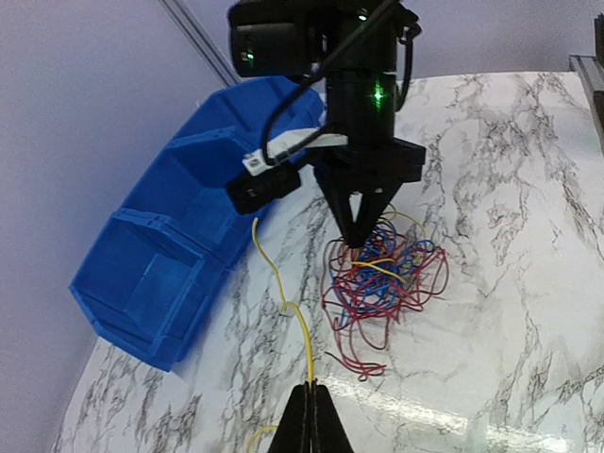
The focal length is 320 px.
So which is further, the spot at pixel (50, 84) or the spot at pixel (177, 18)?
the spot at pixel (177, 18)
What is the depth value of the spot at pixel (476, 309)? A rough figure will do.
240 mm
Give the depth of the spot at pixel (470, 99) relative to the camera. A rough figure will do.
387 mm
please estimate depth for the spot at pixel (315, 199)
A rough figure will do.
417 mm
distance camera the spot at pixel (194, 55)
A rough figure will do.
640 mm
How far off is the spot at pixel (331, 120) from whoever took this picture? A rough figure will do.
234 mm
